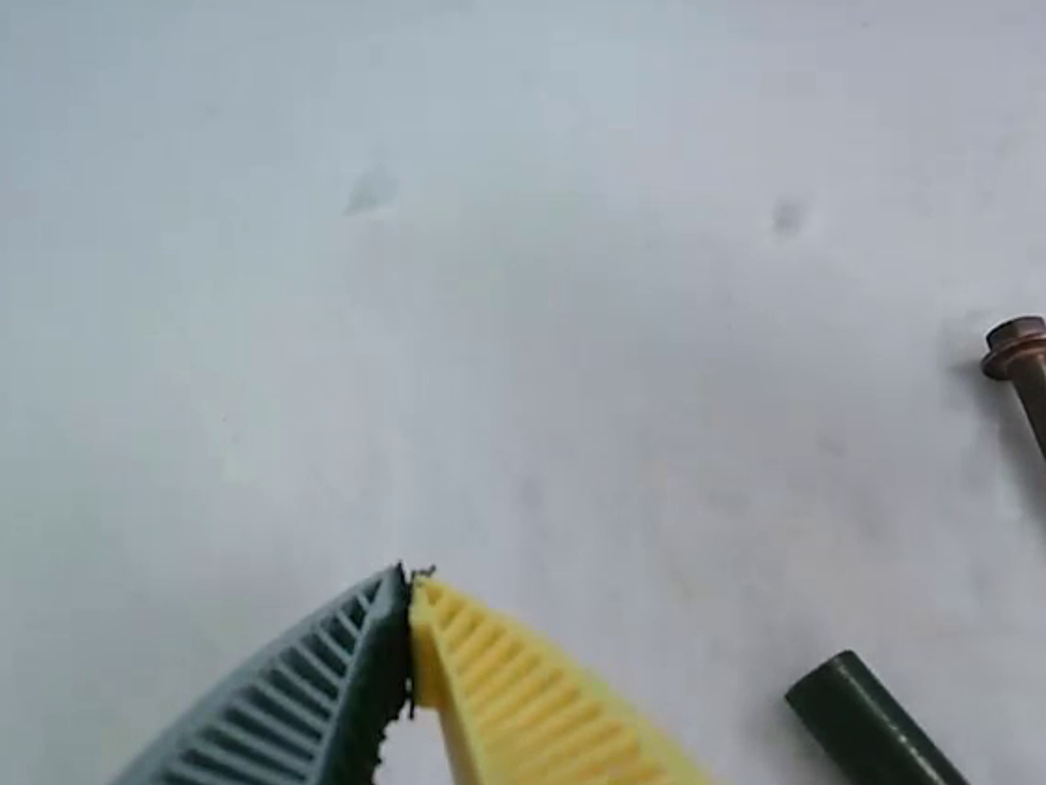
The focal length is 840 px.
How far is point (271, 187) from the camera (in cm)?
30.0
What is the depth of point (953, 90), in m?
0.294
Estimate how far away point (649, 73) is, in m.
0.315
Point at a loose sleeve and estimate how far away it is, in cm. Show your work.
Location: (879, 744)
Edges: (844, 773), (910, 717)
Size in pixels = √((910 − 844)² + (773 − 717)²) = 87 px
Actual size ≈ 1.7 cm
Depth = focal length × actual size ÷ size in pixels = 840 × 1.7 ÷ 87 = 16.4 cm
